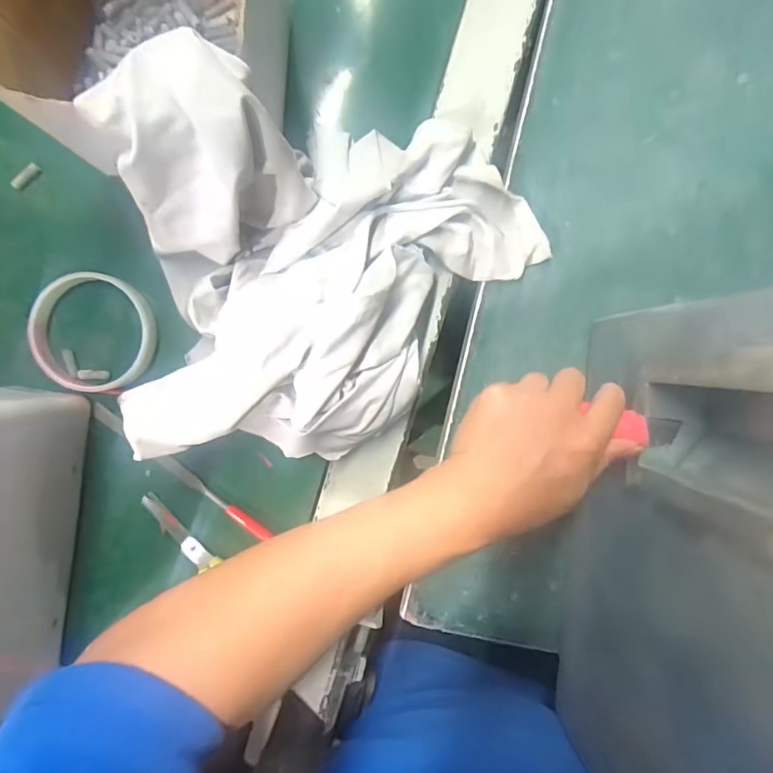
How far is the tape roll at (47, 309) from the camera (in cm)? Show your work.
Endpoints: (26, 332), (158, 332)
True size ≈ 9.3 cm
Size in the image = 158 - 26 = 132 px
Focal length ≈ 510 px
Distance = focal length × true size / size in the image = 510 × 9.3 / 132 = 35.9 cm
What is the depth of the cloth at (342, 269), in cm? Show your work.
Endpoints: (77, 99), (550, 255)
True size ≈ 30.2 cm
Size in the image = √((550 - 77)² + (255 - 99)²) = 498 px
Distance = focal length × true size / size in the image = 510 × 30.2 / 498 = 30.9 cm
